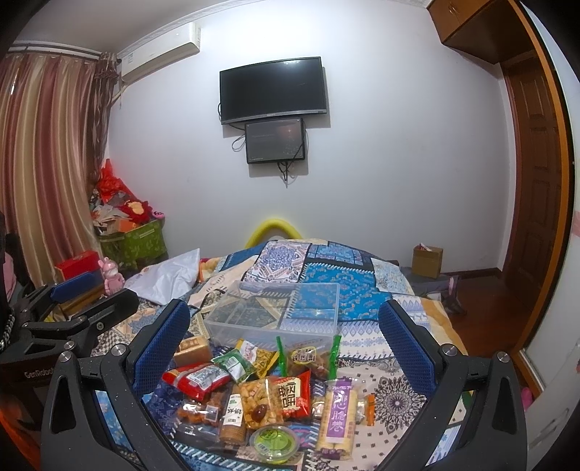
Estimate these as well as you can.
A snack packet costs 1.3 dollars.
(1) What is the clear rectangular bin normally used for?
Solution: Holding or storing items
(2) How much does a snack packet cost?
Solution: A snack packet costs 1.3 dollars.
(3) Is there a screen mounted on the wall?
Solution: Yes, there is.
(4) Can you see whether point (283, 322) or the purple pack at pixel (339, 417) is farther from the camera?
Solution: point (283, 322)
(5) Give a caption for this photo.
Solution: A robot gripper reaches over a patterned surface with snack packets and a clear plastic bin.
